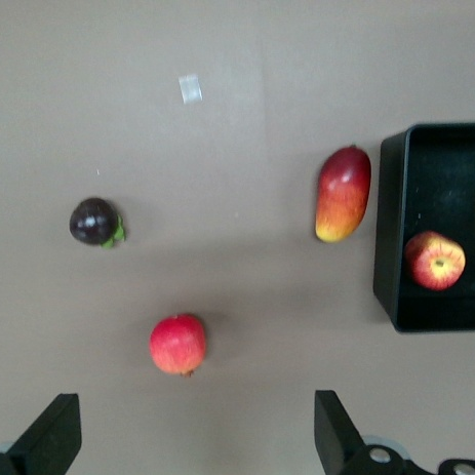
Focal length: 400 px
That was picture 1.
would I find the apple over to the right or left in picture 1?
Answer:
right
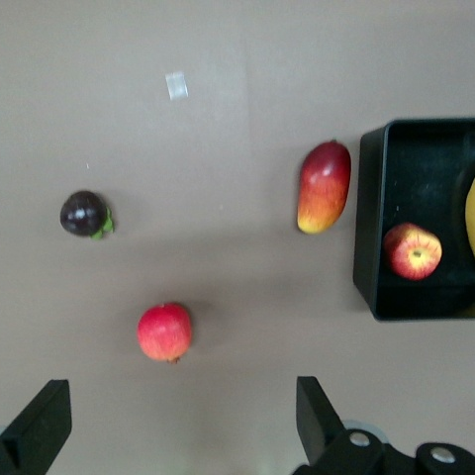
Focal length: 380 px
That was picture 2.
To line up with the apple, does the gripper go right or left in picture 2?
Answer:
right
